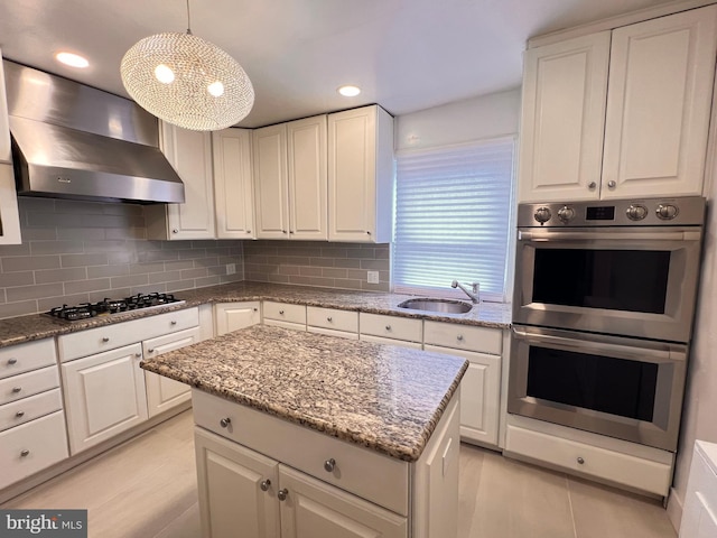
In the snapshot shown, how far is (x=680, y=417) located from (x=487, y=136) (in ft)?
6.49

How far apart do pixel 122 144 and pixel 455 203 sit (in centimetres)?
243

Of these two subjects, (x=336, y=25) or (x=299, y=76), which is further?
(x=299, y=76)

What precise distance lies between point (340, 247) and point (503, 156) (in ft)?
5.05

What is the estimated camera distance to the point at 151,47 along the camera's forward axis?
1.01 meters

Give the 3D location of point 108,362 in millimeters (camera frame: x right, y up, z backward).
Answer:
(-1579, -590, -2078)

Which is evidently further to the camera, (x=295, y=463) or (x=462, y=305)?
(x=462, y=305)

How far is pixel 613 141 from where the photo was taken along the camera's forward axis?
1.57m

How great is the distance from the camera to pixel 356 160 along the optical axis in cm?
259

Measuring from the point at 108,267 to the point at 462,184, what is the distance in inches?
110

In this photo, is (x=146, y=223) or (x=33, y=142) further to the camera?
(x=146, y=223)

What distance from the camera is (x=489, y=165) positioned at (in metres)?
2.47

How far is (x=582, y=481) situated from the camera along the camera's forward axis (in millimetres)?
1872

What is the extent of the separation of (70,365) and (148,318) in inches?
18.9

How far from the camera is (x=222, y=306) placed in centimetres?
277

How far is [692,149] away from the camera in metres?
1.43

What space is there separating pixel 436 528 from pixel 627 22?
223 centimetres

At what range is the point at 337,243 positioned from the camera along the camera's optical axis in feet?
10.2

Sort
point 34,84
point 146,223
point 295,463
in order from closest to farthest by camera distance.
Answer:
point 295,463, point 34,84, point 146,223

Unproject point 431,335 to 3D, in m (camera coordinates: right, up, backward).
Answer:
(0.48, -0.44, -2.16)

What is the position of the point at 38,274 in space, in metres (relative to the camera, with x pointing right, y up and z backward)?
(-2.09, -0.03, -2.16)

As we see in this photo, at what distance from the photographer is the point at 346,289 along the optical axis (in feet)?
10.1

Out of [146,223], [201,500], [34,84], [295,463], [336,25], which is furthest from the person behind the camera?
[146,223]
